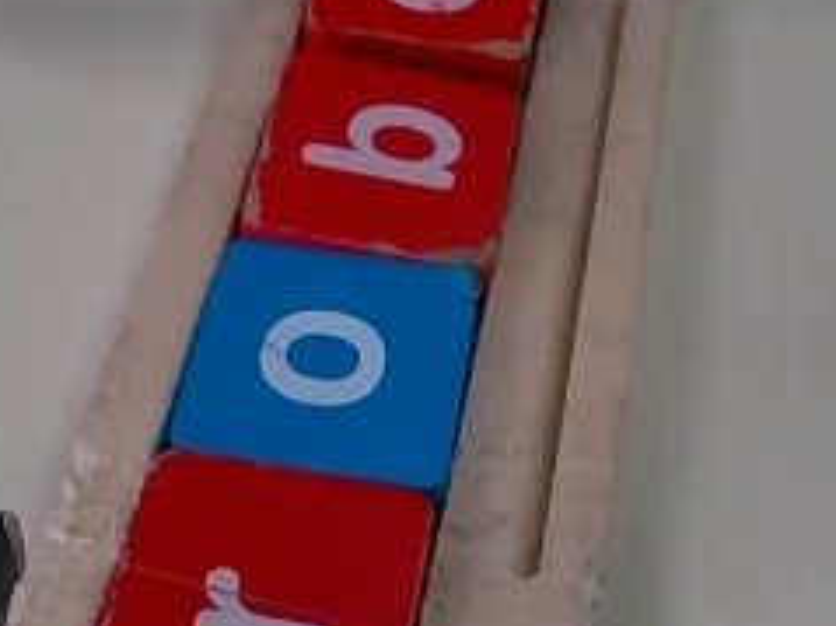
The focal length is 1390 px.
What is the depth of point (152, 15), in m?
0.200
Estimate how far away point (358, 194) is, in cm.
17.2
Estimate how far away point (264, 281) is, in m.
0.166
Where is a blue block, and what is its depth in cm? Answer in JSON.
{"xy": [323, 358], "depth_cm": 16.0}
